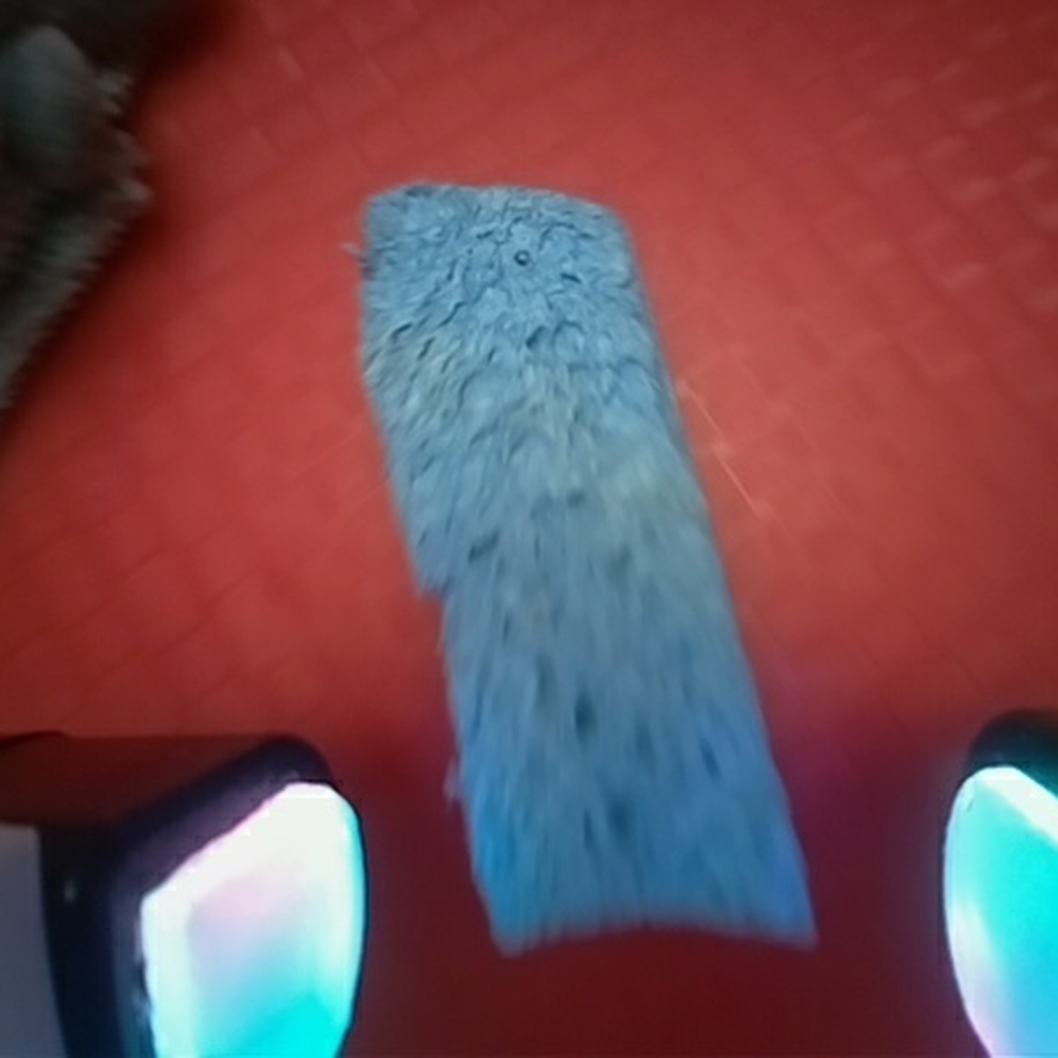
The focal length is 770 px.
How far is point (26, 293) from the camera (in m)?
0.078
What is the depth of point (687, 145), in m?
0.091
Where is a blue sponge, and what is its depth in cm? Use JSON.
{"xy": [571, 687], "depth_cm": 6.3}
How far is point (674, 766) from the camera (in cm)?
6.3
